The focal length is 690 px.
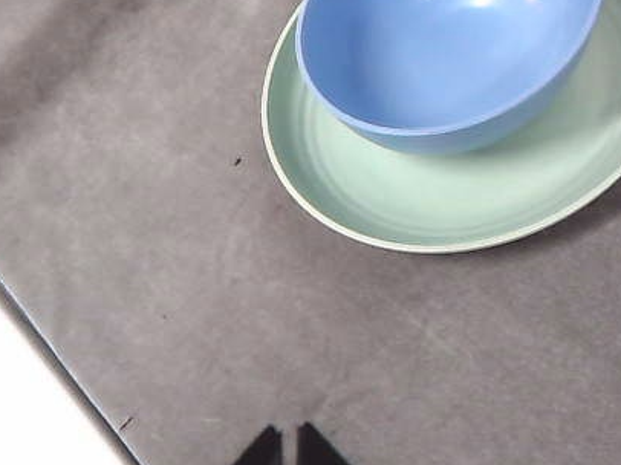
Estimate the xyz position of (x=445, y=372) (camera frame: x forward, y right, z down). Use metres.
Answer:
(0.310, 0.061, 0.063)

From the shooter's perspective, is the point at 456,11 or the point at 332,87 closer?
the point at 332,87

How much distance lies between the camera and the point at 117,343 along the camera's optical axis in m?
0.377

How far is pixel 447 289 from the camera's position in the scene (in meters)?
0.327

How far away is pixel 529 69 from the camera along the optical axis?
1.130 ft

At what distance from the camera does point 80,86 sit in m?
0.472

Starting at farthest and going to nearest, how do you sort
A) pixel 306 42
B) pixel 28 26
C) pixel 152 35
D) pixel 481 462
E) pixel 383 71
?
pixel 28 26 > pixel 152 35 > pixel 383 71 > pixel 306 42 > pixel 481 462

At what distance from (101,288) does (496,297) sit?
221 millimetres

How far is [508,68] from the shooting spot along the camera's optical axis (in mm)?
352

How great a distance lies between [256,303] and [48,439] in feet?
0.449

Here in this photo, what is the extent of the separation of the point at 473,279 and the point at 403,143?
0.072 m

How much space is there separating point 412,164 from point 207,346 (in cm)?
14.2

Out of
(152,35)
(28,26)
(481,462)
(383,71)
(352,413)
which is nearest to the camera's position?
(481,462)

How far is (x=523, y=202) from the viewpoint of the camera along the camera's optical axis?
0.323 meters

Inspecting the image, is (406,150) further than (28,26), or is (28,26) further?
(28,26)

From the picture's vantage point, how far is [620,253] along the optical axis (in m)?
0.306

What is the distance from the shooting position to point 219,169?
403 millimetres

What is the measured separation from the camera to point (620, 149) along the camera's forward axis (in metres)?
0.308

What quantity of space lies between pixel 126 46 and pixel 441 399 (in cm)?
31.8

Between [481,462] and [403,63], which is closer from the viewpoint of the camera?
[481,462]

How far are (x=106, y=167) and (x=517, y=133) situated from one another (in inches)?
9.67

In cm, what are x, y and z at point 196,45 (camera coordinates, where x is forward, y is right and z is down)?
(45.0, -7.3, -12.0)

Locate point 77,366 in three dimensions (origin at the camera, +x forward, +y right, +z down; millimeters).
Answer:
(379, -131, 75)
